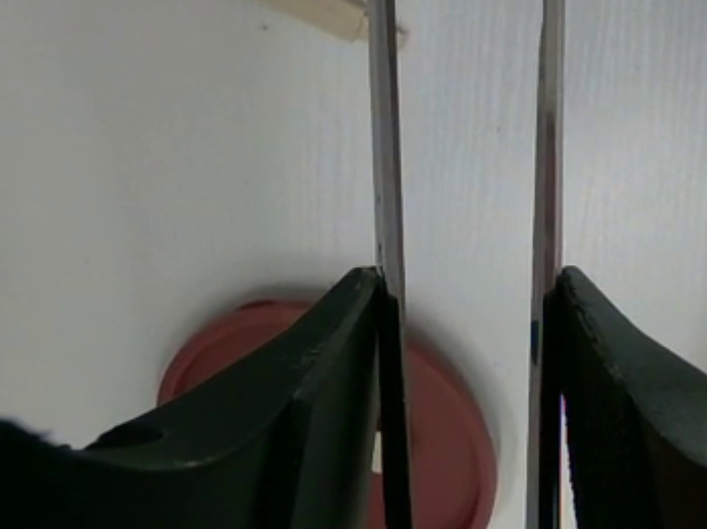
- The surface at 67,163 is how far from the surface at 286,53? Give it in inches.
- 4.1 inches.
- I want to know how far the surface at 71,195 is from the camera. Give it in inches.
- 12.9 inches.
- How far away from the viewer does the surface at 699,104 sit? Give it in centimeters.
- 24.0 centimeters.
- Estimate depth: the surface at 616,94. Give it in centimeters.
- 24.6 centimeters.
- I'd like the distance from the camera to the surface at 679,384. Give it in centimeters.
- 8.8 centimeters.
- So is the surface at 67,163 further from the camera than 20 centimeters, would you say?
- Yes.
